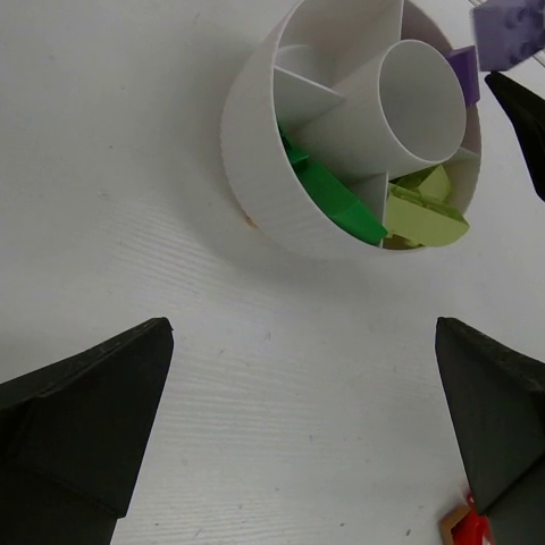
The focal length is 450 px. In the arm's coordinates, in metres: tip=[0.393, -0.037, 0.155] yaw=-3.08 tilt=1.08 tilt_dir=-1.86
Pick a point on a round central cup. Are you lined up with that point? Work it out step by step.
Round central cup: pixel (417, 97)
Going straight down, the gripper lands at: (182, 324)
Offset right in the picture ≈ 0.100 m
Offset up in the picture ≈ 0.126 m
Picture right, in the arm's axes = (cos(yaw), sin(yaw)) = (cos(-3.08), sin(-3.08)) = (-0.998, -0.062)
Picture up, in the arm's axes = (-sin(yaw), cos(yaw)) = (0.062, -0.998)
Move = offset right × picture right + offset up × picture up = 0.100 × (-0.998, -0.062) + 0.126 × (0.062, -0.998) = (-0.092, -0.132) m
Goal = tip + move = (0.393, -0.037) + (-0.092, -0.132) = (0.301, -0.169) m
Distance to move = √((-0.092)² + (-0.132)²) = 0.161 m
Lined up (within 0.02 m)? 0.161 ≥ 0.02, so no
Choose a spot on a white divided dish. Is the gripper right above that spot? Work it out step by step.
White divided dish: pixel (261, 170)
Going straight down, the gripper lands at: (182, 324)
Offset right in the picture ≈ 0.019 m
Offset up in the picture ≈ 0.079 m
Picture right, in the arm's axes = (cos(yaw), sin(yaw)) = (cos(-3.08), sin(-3.08)) = (-0.998, -0.062)
Picture up, in the arm's axes = (-sin(yaw), cos(yaw)) = (0.062, -0.998)
Move = offset right × picture right + offset up × picture up = 0.019 × (-0.998, -0.062) + 0.079 × (0.062, -0.998) = (-0.014, -0.080) m
Goal = tip + move = (0.393, -0.037) + (-0.014, -0.080) = (0.379, -0.117) m
Distance to move = √((-0.014)² + (-0.080)²) = 0.081 m
Lined up (within 0.02 m)? 0.081 ≥ 0.02, so no
